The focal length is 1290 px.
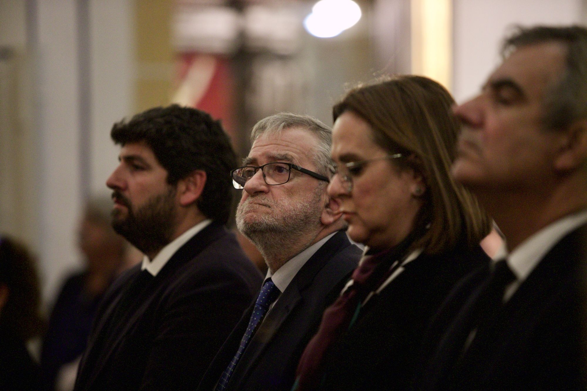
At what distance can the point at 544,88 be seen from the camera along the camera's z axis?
2695mm

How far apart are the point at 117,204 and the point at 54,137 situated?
527 cm

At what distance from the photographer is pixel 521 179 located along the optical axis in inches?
108

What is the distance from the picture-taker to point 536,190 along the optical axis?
275 cm

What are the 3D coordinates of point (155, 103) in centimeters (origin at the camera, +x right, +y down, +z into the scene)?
(-127, -84, 1189)

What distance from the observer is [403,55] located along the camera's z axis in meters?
13.3

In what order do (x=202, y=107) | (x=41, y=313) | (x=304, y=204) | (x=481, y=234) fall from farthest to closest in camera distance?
1. (x=202, y=107)
2. (x=41, y=313)
3. (x=304, y=204)
4. (x=481, y=234)

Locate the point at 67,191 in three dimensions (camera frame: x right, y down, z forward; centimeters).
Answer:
(-198, -4, 1133)

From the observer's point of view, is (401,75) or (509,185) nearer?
(509,185)

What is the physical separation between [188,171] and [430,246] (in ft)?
9.55

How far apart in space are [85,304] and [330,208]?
3.53 metres

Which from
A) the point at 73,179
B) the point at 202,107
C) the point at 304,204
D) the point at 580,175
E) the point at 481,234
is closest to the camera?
the point at 580,175

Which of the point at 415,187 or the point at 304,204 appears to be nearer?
the point at 415,187

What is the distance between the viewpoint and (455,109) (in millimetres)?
3059

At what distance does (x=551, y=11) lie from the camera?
11.6 meters

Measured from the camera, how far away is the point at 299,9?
1378cm

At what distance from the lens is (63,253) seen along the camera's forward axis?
1131 centimetres

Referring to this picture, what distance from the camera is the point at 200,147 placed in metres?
6.42

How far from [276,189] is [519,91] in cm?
232

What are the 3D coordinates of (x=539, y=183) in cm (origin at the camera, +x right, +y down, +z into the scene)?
(52, -3, 273)

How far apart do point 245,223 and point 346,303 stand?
1.33m

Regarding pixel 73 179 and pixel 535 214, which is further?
pixel 73 179

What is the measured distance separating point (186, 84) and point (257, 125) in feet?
26.7
